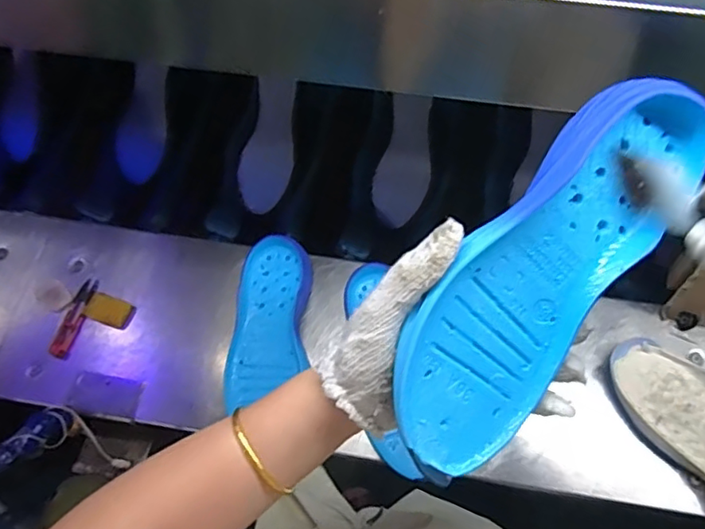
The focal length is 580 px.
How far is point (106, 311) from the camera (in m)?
0.709
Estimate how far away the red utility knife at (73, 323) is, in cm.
71.5
